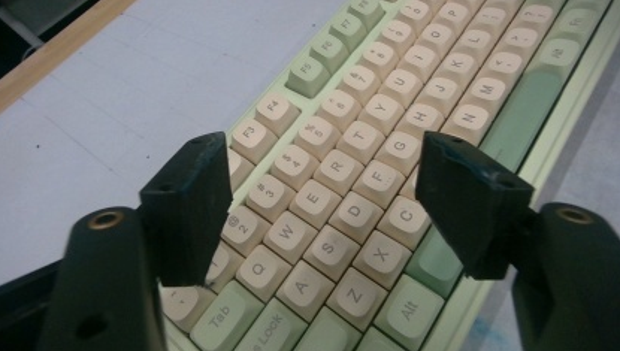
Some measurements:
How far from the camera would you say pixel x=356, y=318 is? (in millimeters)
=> 118 millimeters.
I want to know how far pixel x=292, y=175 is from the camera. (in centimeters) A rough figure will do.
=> 15 centimeters.
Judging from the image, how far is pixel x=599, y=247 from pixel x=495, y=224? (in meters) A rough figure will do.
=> 0.02 meters.
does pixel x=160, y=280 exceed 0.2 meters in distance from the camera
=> No.
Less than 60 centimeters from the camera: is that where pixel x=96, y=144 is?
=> Yes.
